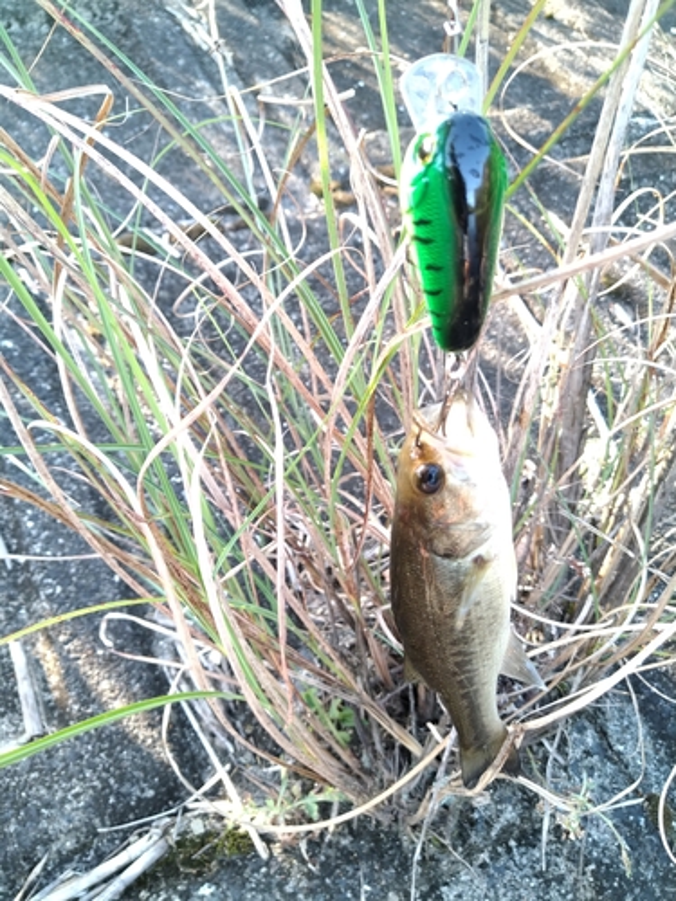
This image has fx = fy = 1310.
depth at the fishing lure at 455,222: 31.3 cm.
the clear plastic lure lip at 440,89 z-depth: 33.1 cm.
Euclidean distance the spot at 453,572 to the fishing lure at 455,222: 16.4 cm.
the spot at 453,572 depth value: 44.6 cm.
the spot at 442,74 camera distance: 33.1 cm.
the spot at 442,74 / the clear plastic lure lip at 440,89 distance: 0.4 cm.
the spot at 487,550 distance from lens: 43.8 cm.
